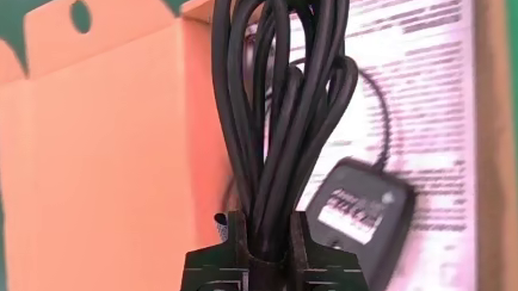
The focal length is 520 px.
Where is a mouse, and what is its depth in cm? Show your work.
Location: (357, 217)
Edges: (311, 201), (403, 243)
Span in the image = sqrt((403 - 311)^2 + (243 - 201)^2) = 101 px
Physical span: about 5.5 cm
Distance = focal length * physical span / span in the image = 520 * 5.5 / 101 = 28.3 cm
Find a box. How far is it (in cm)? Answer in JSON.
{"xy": [497, 167], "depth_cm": 23.2}
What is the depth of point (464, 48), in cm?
24.4
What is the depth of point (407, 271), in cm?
27.4
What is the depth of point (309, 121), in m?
0.145
